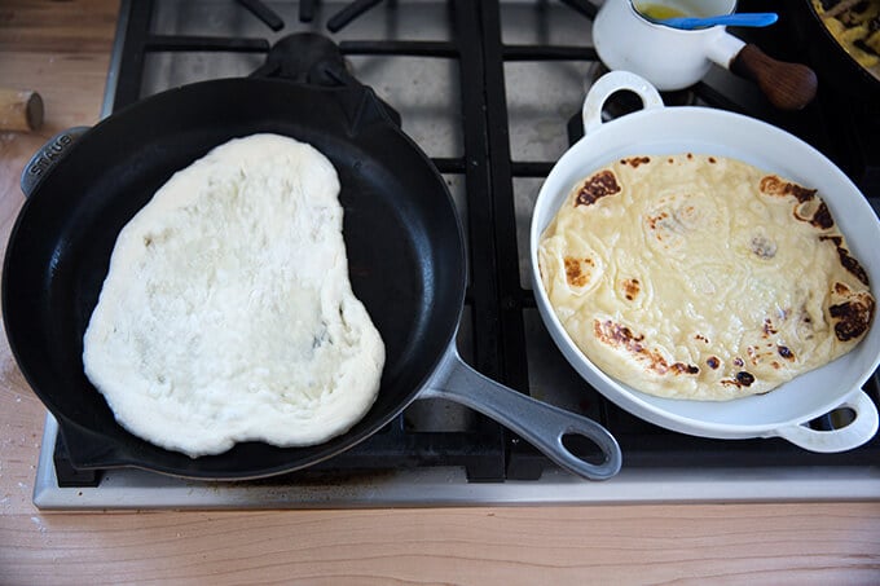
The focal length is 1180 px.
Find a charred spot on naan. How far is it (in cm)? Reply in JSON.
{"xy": [638, 348], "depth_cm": 79.3}
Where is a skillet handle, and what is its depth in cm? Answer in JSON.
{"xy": [526, 417], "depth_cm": 73.9}
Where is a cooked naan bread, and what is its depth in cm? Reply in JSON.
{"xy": [702, 276], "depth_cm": 83.5}
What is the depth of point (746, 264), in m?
0.841
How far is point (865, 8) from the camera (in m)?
0.919
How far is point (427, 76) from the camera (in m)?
0.976
